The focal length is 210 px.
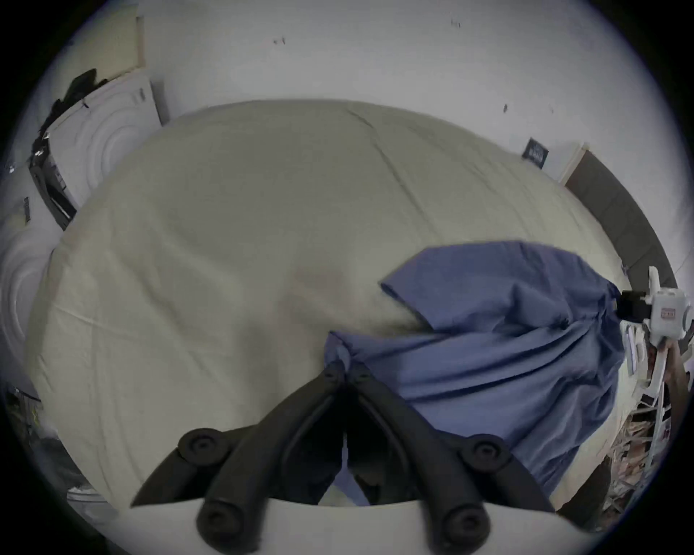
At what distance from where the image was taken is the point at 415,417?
6.1cm

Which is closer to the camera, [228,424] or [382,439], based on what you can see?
[382,439]

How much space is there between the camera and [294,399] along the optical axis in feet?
0.23

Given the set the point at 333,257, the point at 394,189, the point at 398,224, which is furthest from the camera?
the point at 394,189

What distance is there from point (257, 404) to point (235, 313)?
0.230 ft

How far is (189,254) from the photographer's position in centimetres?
16.3

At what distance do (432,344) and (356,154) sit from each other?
0.29 m

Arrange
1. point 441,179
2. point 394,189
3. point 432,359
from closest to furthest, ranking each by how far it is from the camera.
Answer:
point 432,359 → point 394,189 → point 441,179

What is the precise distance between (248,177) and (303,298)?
0.19m

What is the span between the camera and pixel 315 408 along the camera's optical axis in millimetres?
68

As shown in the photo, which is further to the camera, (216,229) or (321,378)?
(216,229)

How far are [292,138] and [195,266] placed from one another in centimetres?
28.2

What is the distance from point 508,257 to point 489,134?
908 millimetres

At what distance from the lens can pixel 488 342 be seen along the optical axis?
0.483 ft

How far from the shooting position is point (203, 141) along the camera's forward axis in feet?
0.99

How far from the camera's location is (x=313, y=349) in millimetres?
138

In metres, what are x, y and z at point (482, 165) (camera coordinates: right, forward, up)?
(0.314, 0.362, 0.263)

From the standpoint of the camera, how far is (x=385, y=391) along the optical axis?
0.256ft

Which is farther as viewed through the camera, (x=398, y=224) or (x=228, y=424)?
(x=398, y=224)

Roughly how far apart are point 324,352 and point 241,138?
1.330ft

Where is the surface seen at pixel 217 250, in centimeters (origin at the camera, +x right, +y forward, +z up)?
(-12.3, 16.9, 2.7)

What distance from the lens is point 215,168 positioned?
0.24 m

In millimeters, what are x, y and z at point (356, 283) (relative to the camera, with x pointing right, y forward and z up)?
(8, 167, -4)
